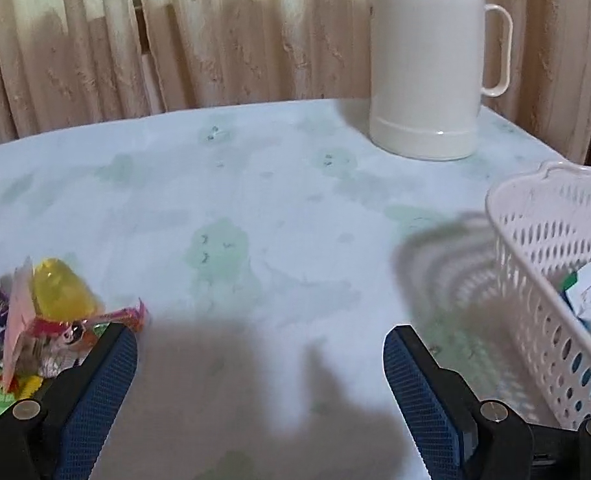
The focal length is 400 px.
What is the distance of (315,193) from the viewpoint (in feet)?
1.084

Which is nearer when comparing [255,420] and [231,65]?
[255,420]

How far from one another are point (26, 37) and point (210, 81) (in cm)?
47.7

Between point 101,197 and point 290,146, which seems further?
point 290,146

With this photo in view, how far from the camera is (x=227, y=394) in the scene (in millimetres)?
177

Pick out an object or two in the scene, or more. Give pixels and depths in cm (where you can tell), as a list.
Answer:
- pink sachet (19, 320)
- yellow jelly cup (59, 292): 19.9 cm
- white perforated basket (547, 250): 20.8 cm

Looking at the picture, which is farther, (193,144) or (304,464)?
(193,144)

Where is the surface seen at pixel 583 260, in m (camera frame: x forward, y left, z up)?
(0.215, -0.192, -0.016)

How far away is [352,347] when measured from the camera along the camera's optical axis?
0.199 meters

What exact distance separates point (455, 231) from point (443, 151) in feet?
0.415

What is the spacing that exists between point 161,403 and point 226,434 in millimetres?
37

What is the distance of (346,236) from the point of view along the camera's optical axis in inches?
11.04

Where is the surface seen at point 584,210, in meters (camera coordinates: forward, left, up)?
(0.203, -0.183, 0.016)

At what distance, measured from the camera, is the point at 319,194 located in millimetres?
330

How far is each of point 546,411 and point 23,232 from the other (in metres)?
0.403

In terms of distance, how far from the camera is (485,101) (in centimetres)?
99.6

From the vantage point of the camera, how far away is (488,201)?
17.0 centimetres

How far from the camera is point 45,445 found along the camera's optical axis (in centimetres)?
5.9
